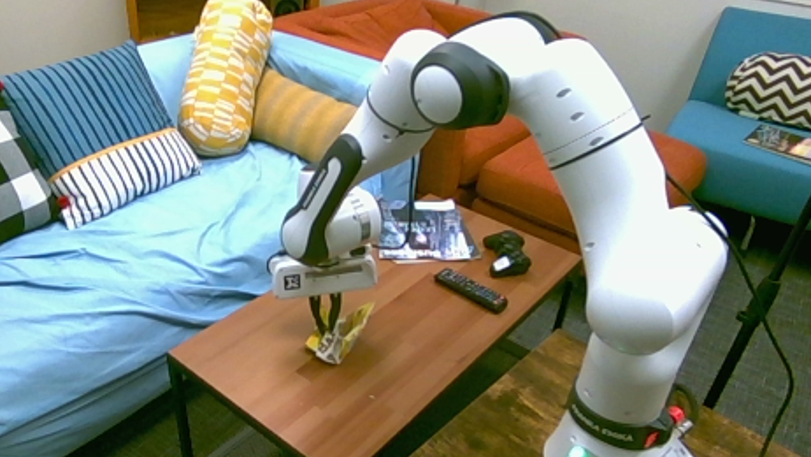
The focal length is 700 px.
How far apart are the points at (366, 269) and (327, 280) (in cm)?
7.5
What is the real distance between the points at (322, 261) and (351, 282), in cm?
21.3
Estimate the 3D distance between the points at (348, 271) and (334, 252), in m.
0.19
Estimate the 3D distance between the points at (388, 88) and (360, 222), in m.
0.26
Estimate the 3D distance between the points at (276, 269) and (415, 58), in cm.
50.5
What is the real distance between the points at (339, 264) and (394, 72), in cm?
44.3
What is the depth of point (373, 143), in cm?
98.7
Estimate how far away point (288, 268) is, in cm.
128.3
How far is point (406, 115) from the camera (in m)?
0.95
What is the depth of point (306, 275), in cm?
129.9
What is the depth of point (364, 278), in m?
1.32
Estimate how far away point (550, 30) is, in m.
0.86
